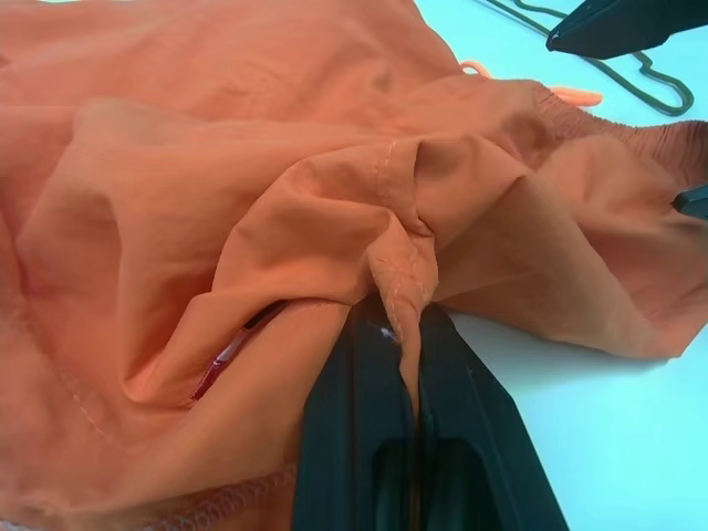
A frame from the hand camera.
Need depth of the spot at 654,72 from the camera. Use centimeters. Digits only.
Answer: 31.7
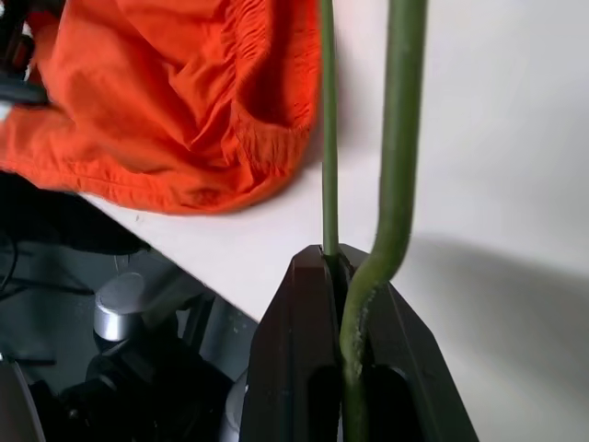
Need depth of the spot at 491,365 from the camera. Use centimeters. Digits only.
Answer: 11.9
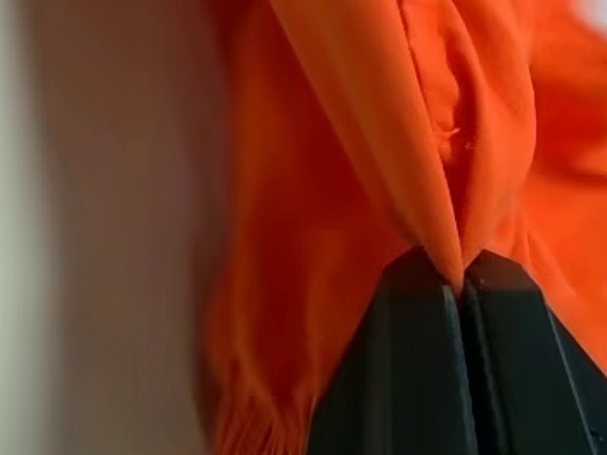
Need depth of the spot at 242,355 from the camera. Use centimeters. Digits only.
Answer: 11.9
